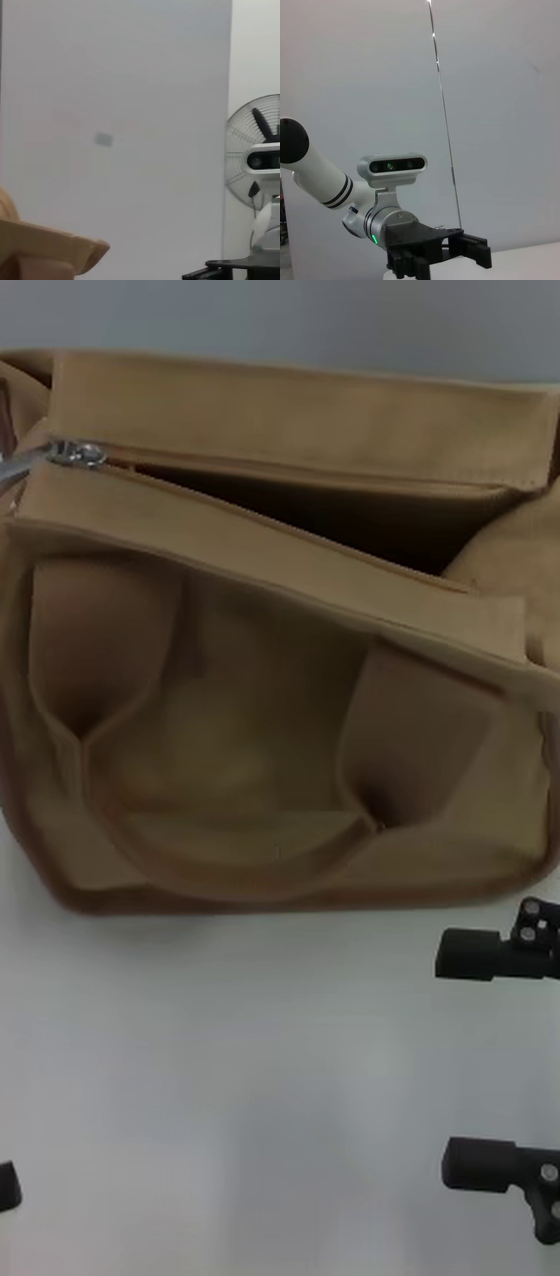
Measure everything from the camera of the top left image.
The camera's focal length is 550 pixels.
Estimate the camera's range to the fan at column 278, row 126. 277.2 cm
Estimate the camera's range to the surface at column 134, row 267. 96.1 cm
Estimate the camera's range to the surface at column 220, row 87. 91.4 cm
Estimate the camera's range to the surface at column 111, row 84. 96.4 cm
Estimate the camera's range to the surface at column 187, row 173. 93.3 cm
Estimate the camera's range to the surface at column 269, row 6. 261.4 cm
